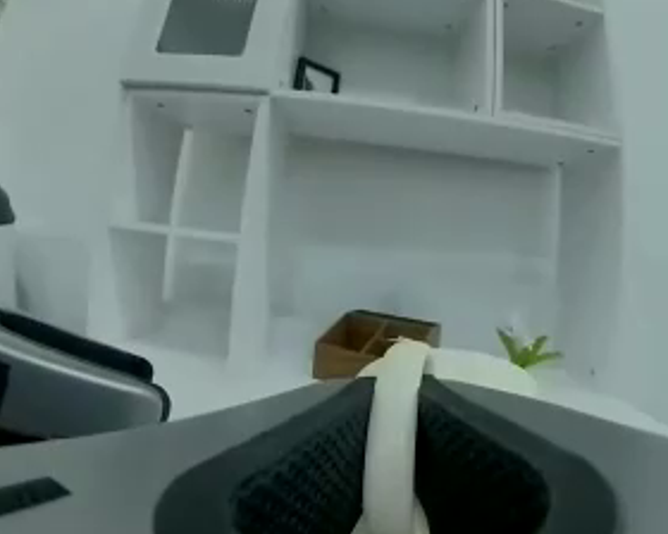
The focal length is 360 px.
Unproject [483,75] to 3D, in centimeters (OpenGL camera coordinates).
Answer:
(27.4, 35.6, -57.1)

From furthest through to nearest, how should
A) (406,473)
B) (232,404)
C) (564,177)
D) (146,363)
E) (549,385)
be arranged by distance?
(564,177)
(549,385)
(232,404)
(146,363)
(406,473)

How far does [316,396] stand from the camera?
0.101 metres

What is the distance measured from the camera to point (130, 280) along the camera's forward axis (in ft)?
2.324

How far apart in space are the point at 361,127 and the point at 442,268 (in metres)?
0.385

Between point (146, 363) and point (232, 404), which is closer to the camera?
point (146, 363)

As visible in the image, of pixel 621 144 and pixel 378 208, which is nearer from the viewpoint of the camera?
pixel 621 144

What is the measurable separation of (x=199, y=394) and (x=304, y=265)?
0.394 metres

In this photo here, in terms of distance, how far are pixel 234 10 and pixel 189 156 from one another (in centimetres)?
38.0

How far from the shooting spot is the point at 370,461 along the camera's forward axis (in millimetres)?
103

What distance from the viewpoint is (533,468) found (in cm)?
6.1

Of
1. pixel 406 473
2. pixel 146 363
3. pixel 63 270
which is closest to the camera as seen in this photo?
pixel 406 473

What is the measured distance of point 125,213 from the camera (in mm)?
659

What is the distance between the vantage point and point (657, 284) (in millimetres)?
750

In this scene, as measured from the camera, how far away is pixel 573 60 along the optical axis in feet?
2.175

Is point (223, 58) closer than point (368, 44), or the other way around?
point (223, 58)

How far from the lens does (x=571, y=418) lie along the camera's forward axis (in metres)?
0.075

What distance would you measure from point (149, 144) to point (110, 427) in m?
0.694

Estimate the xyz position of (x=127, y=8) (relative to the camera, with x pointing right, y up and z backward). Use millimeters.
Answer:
(-685, 768, -900)

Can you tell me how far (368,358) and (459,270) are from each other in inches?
13.96

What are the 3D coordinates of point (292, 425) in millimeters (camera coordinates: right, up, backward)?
(-10, -37, -85)

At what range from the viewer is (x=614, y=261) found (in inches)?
22.98

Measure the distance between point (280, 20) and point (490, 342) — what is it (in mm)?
815
